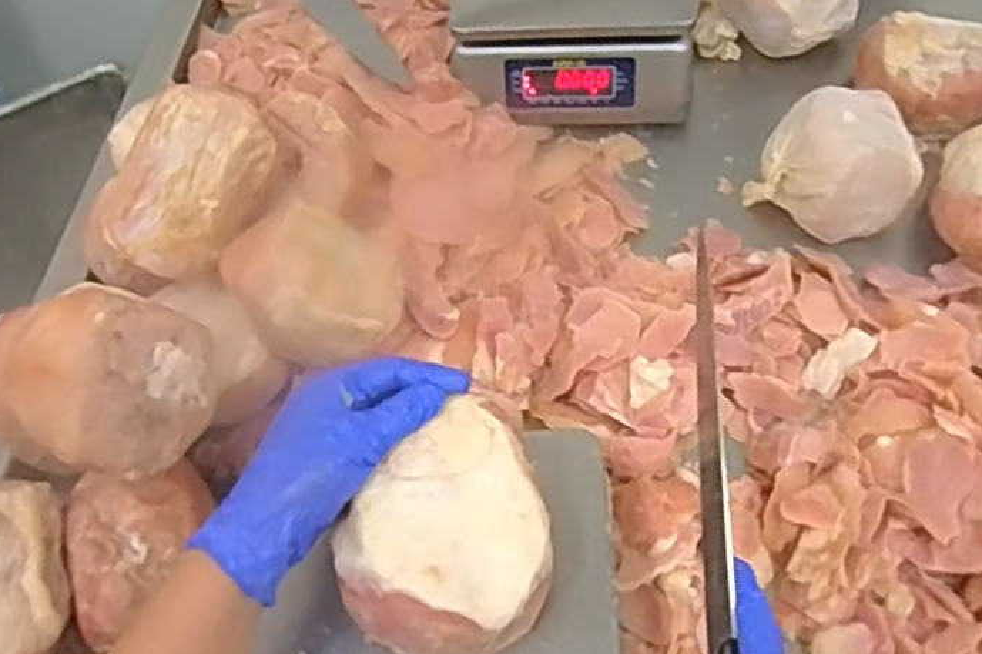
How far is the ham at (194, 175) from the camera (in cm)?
73.7
